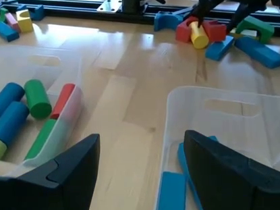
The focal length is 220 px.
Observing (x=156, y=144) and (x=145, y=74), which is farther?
(x=145, y=74)

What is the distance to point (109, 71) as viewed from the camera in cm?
39.3

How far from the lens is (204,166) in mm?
88

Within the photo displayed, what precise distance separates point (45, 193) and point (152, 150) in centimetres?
24.0

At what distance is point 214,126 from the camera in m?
0.311

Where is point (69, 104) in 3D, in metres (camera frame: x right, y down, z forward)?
(-0.093, -0.001, 0.276)

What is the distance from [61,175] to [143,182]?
203 mm

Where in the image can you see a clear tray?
(235, 108)

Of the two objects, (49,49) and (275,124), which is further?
(49,49)

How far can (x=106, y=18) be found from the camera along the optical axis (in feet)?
1.753

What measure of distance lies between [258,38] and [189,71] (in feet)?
0.596

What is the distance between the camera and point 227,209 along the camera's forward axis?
0.074m

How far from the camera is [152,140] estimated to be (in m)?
0.289

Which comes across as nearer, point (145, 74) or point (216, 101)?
point (216, 101)

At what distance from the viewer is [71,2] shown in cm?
58.9

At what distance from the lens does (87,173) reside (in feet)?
0.253

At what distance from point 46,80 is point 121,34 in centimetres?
21.0

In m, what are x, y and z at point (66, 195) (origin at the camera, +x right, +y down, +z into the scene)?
(-0.020, 0.025, 0.057)
